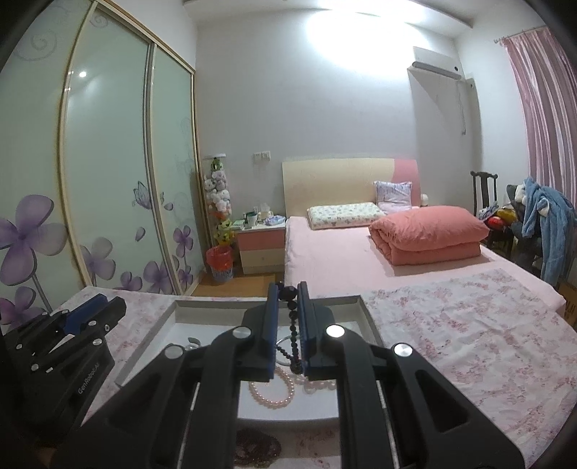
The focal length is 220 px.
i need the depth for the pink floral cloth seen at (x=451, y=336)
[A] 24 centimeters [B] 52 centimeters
[A]

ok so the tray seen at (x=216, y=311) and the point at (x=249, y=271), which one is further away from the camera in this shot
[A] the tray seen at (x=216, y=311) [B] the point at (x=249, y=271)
[B]

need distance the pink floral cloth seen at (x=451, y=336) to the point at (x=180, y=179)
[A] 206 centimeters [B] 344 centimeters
[A]

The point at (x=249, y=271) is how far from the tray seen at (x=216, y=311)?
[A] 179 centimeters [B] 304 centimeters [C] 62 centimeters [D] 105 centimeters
[A]

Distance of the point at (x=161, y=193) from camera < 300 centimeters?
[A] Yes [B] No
[A]

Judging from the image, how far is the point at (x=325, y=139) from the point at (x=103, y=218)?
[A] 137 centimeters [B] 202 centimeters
[B]

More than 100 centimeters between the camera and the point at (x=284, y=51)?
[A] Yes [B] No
[A]

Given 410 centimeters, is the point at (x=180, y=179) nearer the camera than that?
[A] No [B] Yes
[B]

